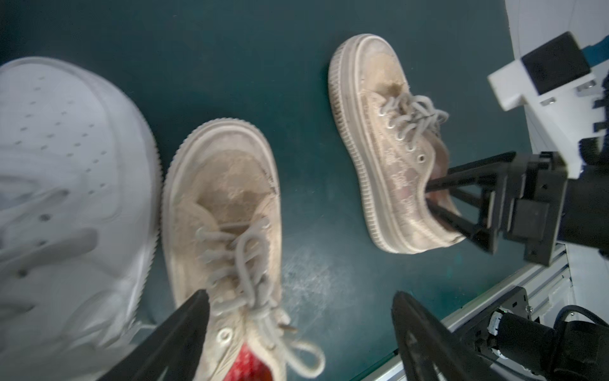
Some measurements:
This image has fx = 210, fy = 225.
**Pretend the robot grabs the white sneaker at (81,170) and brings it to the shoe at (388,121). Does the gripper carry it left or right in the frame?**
right

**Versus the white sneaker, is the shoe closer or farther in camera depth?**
farther

